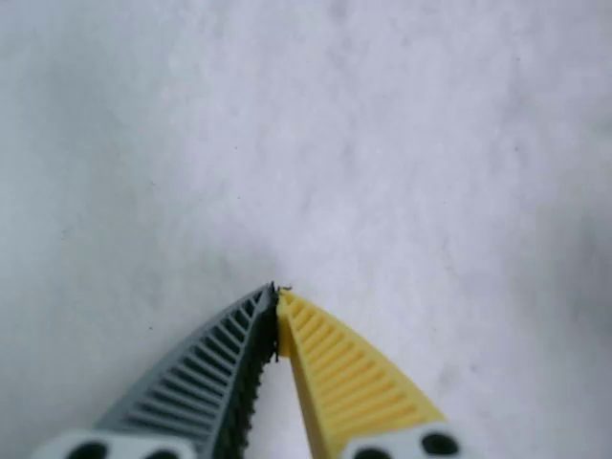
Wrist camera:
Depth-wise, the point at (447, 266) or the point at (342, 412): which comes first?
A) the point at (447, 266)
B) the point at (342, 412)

B) the point at (342, 412)

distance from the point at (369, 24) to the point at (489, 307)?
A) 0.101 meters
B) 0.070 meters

A) 0.101 meters

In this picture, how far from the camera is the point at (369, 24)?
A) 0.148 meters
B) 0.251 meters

A) 0.148 meters

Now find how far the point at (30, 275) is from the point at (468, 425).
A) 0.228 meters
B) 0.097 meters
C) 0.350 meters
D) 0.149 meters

D) 0.149 meters

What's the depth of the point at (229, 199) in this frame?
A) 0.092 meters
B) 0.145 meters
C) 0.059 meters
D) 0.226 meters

B) 0.145 meters

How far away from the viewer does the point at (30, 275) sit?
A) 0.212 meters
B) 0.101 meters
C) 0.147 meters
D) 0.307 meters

C) 0.147 meters

